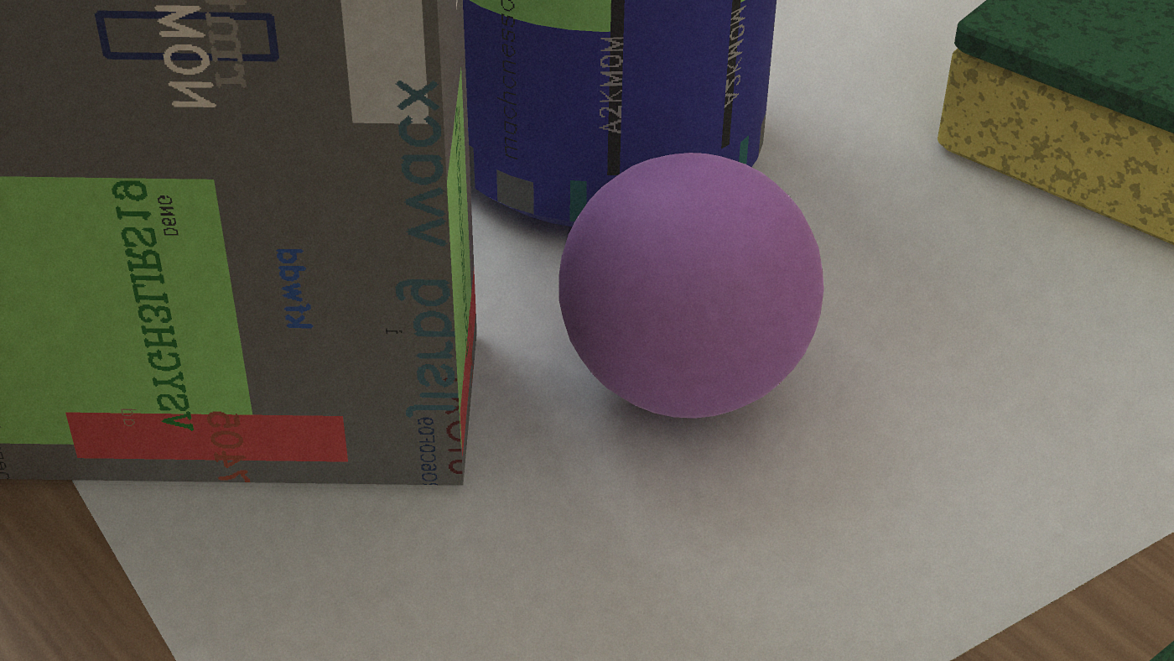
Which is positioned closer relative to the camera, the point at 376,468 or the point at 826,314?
the point at 376,468

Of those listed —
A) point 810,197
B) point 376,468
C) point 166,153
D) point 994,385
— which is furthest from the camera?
point 810,197

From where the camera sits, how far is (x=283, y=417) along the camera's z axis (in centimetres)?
27.4

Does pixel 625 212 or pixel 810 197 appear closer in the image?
pixel 625 212

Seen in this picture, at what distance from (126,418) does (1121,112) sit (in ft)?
0.640

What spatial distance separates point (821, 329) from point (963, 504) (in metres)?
0.049

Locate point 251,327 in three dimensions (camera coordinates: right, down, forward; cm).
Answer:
(-5.2, 0.0, 26.1)

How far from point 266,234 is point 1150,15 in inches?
7.69

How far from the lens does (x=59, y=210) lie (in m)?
0.247

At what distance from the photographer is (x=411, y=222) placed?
9.75 inches

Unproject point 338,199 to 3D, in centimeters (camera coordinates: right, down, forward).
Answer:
(-3.6, -1.9, 24.5)

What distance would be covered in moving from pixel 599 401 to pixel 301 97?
9.1 cm

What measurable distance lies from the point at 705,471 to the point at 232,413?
0.080 metres

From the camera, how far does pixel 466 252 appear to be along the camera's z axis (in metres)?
0.284

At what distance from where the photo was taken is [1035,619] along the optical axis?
0.265 m

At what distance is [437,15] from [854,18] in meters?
0.199

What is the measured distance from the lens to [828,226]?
341 millimetres

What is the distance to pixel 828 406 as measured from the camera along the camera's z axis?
30.1 centimetres

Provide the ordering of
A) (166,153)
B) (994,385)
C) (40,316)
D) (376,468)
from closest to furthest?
(166,153) → (40,316) → (376,468) → (994,385)

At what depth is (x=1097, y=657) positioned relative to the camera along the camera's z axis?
0.259 m

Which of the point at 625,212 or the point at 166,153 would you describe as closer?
the point at 166,153

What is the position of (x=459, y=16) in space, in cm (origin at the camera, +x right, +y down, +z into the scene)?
(-2.0, -4.9, 26.3)

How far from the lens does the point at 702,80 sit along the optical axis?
1.036 feet
